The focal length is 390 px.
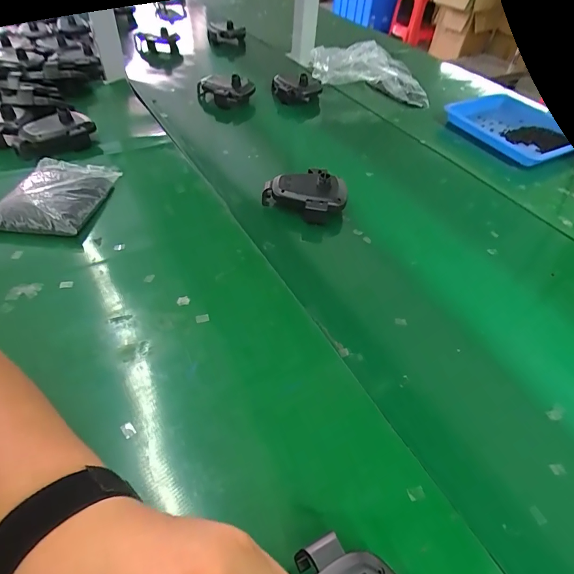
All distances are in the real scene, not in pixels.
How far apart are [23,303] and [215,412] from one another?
22.6 centimetres

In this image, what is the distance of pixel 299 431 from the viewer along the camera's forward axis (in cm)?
32.4

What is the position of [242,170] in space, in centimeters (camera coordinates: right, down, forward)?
(-11.2, -29.7, 99.0)

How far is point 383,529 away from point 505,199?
0.526m

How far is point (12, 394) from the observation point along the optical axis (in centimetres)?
23.4

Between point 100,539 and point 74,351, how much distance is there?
0.770ft

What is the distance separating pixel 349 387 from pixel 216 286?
0.584 ft

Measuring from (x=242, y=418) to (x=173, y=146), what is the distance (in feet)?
1.587

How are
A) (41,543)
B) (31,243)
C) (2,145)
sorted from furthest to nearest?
(2,145), (31,243), (41,543)

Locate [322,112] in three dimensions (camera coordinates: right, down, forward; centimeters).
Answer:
(8.1, -40.0, 89.0)

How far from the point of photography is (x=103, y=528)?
0.568 ft

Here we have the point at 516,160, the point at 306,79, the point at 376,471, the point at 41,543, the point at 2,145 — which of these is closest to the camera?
the point at 41,543

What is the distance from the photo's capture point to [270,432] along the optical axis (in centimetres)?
32.5

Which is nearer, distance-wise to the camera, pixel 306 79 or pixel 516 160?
pixel 516 160

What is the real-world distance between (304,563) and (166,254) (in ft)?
1.117

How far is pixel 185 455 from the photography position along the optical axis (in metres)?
0.307

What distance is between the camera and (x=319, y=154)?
1010 millimetres

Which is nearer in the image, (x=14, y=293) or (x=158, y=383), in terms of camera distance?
(x=158, y=383)

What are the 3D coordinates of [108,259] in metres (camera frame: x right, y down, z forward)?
(-0.215, -0.033, 0.468)

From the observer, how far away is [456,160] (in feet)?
2.239

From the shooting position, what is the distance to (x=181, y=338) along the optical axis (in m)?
0.378

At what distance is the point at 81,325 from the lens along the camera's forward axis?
37.8 centimetres

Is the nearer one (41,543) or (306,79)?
(41,543)
